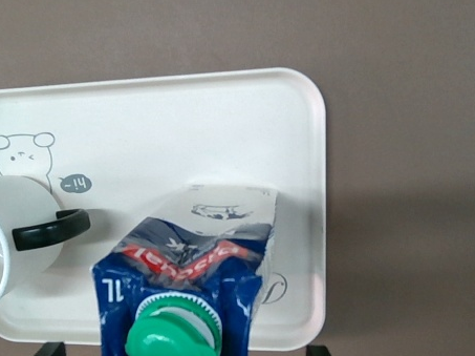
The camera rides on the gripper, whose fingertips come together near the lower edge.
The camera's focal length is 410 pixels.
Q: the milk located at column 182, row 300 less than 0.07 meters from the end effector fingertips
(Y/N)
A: Y
